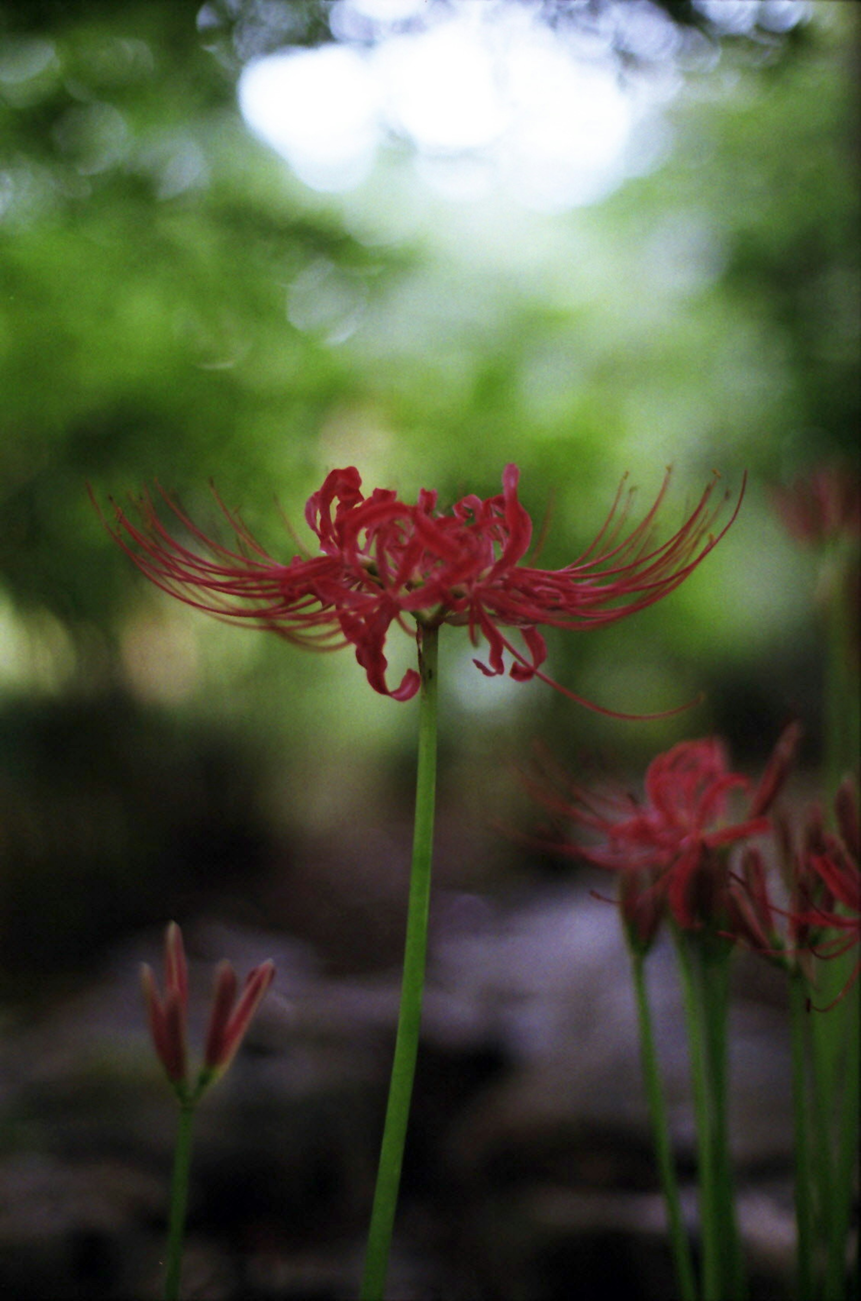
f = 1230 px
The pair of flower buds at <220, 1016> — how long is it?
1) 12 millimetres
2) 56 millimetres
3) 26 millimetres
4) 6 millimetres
2
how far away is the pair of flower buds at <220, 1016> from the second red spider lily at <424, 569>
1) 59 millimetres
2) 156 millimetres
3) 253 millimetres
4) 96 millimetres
2
